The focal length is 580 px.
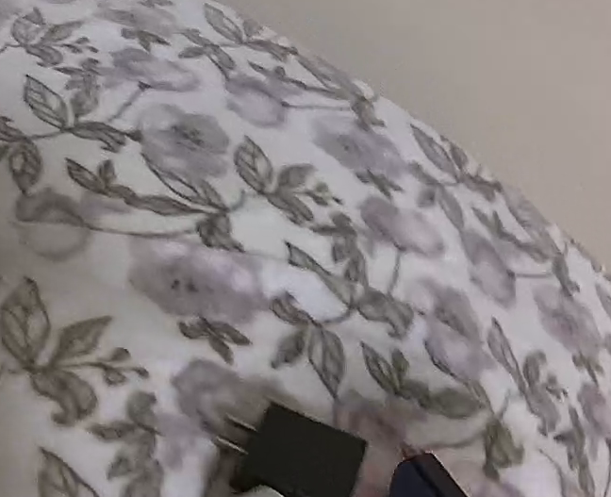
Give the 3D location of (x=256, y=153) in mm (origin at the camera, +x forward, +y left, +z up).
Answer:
(392, 32, 65)

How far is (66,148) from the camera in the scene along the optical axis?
332 millimetres

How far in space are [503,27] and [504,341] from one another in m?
0.26

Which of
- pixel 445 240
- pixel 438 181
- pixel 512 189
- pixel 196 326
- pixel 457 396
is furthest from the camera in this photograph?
pixel 512 189

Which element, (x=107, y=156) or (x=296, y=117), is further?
(x=296, y=117)

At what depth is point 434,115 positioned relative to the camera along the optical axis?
20.17 inches

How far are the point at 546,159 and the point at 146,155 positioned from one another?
349 millimetres

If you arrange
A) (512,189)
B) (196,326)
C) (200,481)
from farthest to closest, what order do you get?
(512,189) → (196,326) → (200,481)

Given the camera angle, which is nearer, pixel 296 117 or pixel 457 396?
pixel 457 396

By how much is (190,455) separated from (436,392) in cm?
14.9

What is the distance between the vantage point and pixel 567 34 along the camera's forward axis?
1.407ft

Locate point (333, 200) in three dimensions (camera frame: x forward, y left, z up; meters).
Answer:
(0.392, -0.019, 0.032)

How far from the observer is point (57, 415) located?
0.23m

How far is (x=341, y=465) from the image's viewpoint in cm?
24.5

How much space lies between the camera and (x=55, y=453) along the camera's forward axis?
0.22 meters

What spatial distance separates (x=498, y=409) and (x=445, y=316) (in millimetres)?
68

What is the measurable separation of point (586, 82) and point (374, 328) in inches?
11.75

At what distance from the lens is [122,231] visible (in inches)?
12.16

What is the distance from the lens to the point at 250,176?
375 mm

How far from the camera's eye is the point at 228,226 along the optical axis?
1.125 feet

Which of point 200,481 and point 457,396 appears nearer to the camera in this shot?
point 200,481

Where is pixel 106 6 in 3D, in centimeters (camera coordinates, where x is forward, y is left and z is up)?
(44.7, 16.0, 21.3)

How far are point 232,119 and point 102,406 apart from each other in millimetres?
234
